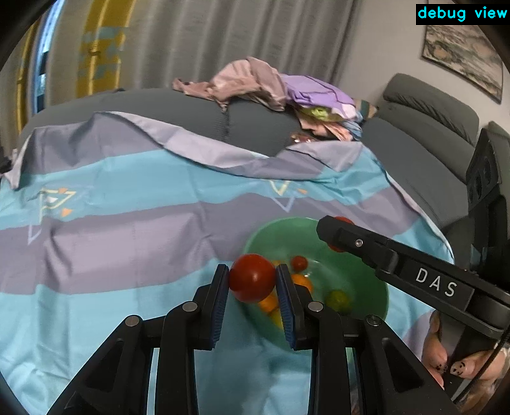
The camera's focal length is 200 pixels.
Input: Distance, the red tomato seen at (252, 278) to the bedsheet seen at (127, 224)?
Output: 10.3 inches
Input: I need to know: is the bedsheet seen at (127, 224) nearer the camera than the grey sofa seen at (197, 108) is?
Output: Yes
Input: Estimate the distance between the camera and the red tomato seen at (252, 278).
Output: 4.4 inches
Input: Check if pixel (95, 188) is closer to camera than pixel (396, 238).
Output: Yes
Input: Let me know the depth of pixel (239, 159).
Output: 20.6 inches
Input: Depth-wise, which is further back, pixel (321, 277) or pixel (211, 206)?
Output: Pixel (211, 206)
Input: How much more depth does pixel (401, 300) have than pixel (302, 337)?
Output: 9.3 inches
